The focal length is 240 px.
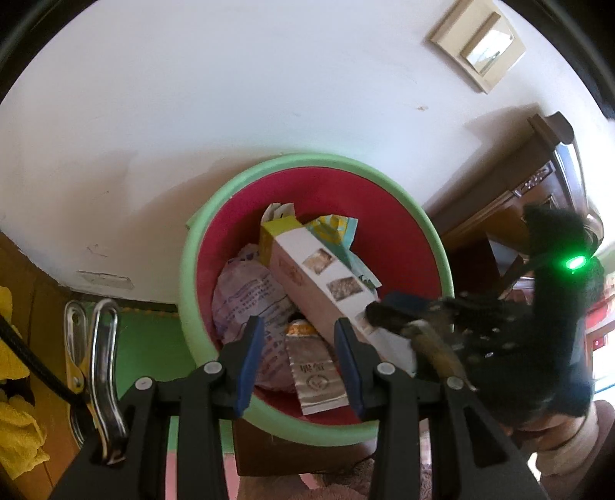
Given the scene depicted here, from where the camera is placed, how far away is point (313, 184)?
9.05 inches

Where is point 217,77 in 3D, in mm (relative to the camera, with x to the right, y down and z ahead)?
(-62, -141, 130)

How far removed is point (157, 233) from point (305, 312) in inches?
10.10

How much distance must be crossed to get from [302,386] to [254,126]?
0.22 meters

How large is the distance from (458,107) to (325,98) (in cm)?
13.5

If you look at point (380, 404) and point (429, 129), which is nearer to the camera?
point (380, 404)

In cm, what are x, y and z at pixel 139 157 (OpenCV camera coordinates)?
(-16.2, -10.7, 18.3)

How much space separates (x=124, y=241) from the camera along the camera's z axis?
31.6 centimetres

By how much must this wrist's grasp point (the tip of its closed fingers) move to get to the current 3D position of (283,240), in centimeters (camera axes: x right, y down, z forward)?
(-1.3, -5.4, 7.0)

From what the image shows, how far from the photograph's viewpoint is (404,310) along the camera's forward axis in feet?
0.44

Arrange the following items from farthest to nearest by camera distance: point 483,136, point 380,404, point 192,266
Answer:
point 483,136
point 192,266
point 380,404

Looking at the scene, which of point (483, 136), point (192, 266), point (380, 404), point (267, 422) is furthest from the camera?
point (483, 136)

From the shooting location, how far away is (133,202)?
240 millimetres

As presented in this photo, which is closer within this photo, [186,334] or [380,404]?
[380,404]

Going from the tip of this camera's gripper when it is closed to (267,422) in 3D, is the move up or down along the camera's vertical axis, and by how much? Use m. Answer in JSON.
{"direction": "down", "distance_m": 0.051}

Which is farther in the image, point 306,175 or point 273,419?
point 306,175

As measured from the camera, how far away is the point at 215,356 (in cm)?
11.2

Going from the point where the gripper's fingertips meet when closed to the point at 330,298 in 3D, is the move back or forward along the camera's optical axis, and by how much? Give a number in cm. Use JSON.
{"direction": "forward", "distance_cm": 4.5}

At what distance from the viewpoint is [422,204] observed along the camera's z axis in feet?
0.99

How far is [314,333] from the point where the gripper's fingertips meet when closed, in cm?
8.3

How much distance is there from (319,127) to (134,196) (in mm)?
229

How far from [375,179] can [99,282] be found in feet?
2.23

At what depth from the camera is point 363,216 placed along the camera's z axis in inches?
10.36

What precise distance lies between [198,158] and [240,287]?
13.9cm

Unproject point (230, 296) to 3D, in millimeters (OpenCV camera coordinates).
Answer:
(-70, 34, 232)

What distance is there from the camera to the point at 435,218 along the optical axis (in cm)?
32.1

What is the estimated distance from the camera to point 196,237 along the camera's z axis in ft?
0.47
